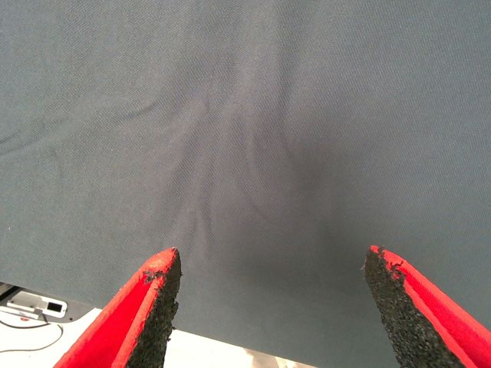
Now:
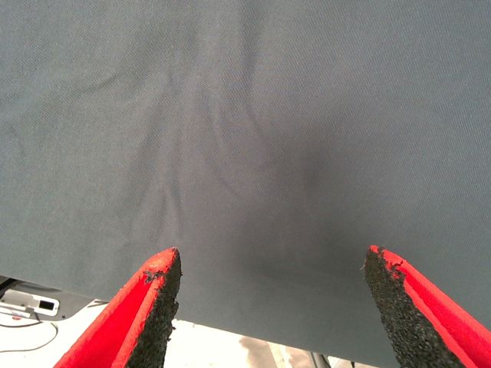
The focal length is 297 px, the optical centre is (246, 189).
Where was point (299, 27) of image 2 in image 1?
[334, 60]
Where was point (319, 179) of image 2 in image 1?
[347, 204]
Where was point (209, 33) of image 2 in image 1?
[247, 64]
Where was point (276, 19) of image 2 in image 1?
[312, 52]
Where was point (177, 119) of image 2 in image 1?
[212, 146]
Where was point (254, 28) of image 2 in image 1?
[291, 60]
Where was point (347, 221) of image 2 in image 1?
[372, 246]
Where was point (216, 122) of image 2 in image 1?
[250, 148]
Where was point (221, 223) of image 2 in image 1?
[249, 245]
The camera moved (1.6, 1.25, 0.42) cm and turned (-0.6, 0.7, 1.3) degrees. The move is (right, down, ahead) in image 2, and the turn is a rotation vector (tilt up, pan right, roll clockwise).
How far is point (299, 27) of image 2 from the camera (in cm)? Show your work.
In image 1: (334, 60)
Lens distortion: small
With the camera's turn undone = (334, 60) rotated by (0.6, -0.7, -1.3) degrees = (327, 55)
Disparity in x = 327 - 299 = 28 px
Pixels from centre = 327 - 246 = 81 px
Depth = (focal length * move right - pixels from centre * move ahead) / disparity = (297 * 1.6 - 81 * 0.42) / 28 = (475.2 - 34.02) / 28 = 441.18 / 28 = 15.8 cm
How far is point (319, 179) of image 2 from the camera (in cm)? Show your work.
In image 1: (347, 204)
Lens distortion: small
With the camera's turn undone = (347, 204) rotated by (0.6, -0.7, -1.3) degrees = (343, 199)
Disparity in x = 343 - 319 = 24 px
Pixels from centre = 343 - 246 = 97 px
Depth = (focal length * move right - pixels from centre * move ahead) / disparity = (297 * 1.6 - 97 * 0.42) / 24 = (475.2 - 40.74) / 24 = 434.46 / 24 = 18.1 cm
